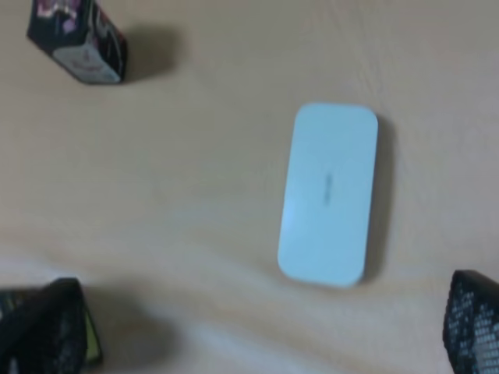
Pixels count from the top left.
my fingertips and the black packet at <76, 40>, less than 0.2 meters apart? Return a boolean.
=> False
